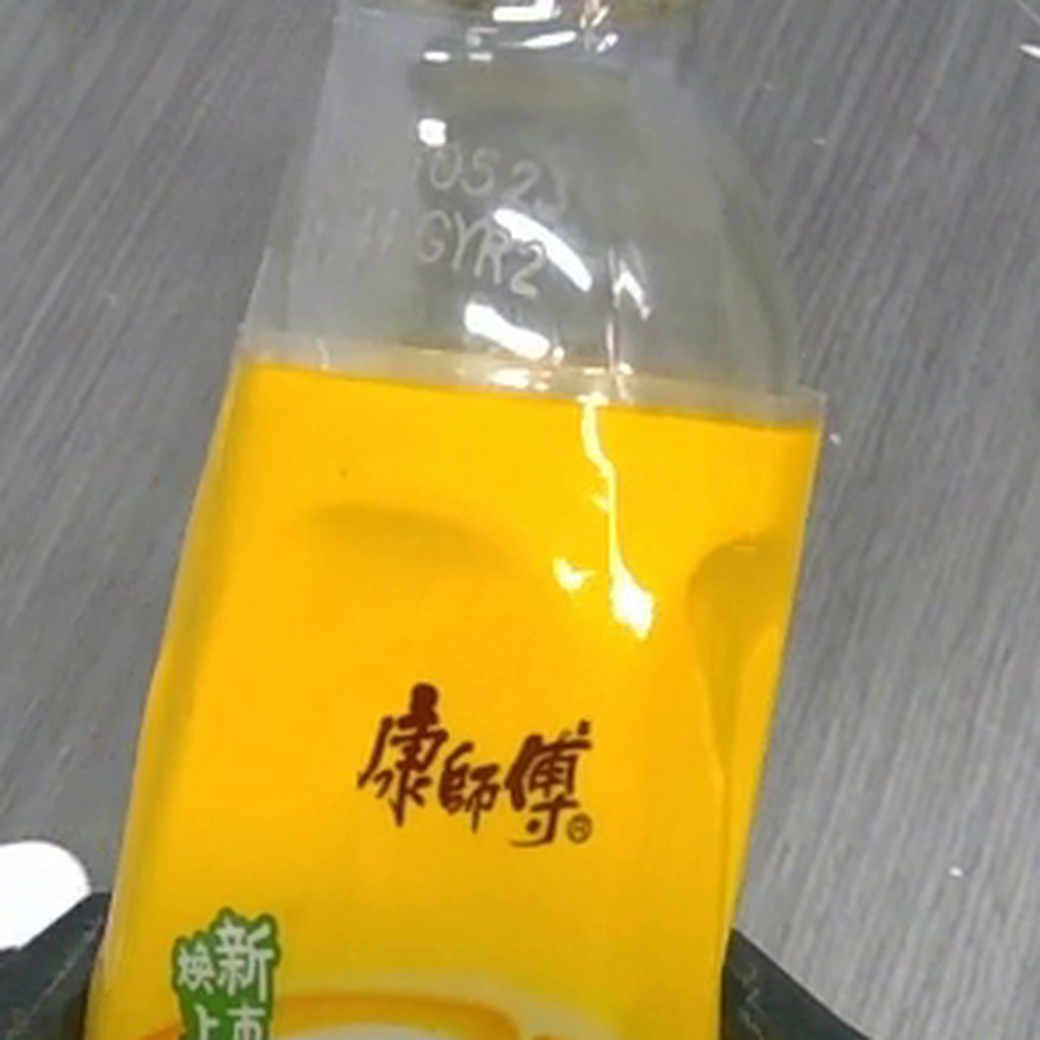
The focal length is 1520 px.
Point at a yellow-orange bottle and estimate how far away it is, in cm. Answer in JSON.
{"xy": [460, 709], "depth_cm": 8.8}
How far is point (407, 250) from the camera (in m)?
0.091
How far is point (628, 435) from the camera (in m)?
0.088
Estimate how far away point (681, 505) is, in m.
0.089
